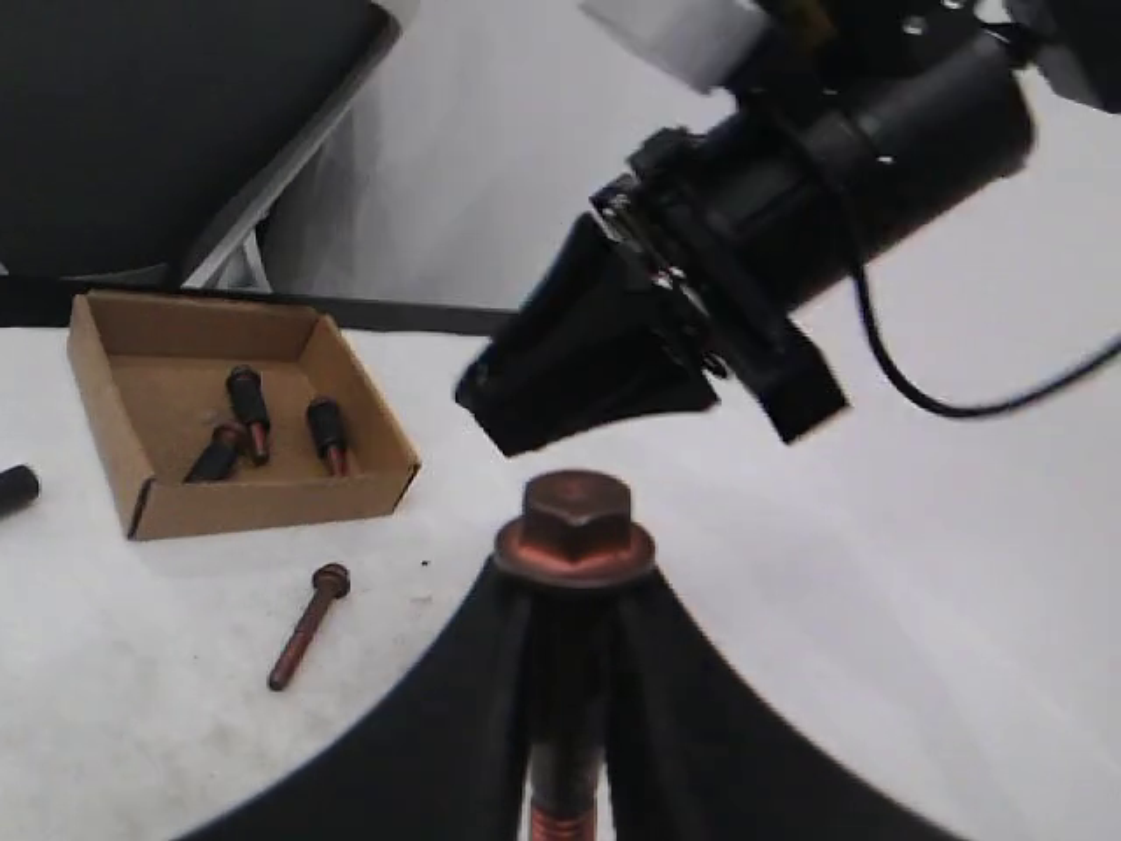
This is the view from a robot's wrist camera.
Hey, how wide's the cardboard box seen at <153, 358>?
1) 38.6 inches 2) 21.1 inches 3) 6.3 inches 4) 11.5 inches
3
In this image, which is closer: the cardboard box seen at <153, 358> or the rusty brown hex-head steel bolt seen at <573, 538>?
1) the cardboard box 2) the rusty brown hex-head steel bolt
2
